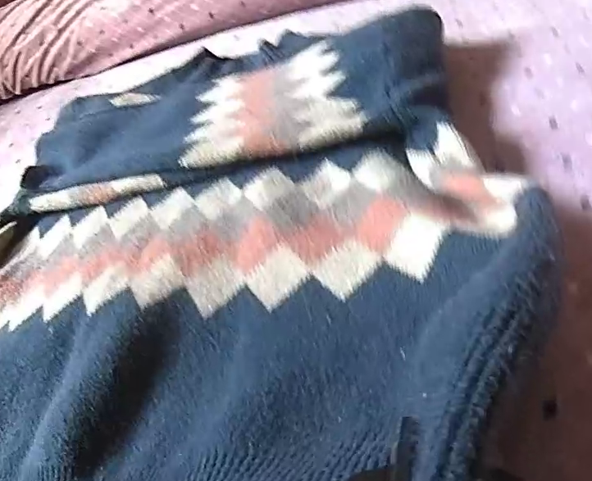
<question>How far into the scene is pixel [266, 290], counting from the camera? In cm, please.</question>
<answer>30.1 cm.</answer>
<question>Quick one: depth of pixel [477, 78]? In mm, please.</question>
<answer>451 mm.</answer>
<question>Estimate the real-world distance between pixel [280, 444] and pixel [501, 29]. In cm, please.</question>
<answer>52.8 cm.</answer>
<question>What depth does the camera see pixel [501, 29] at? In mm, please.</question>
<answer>528 mm.</answer>
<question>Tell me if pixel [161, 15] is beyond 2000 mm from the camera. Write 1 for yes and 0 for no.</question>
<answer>0</answer>
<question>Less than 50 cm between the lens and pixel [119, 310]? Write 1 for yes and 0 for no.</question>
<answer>1</answer>
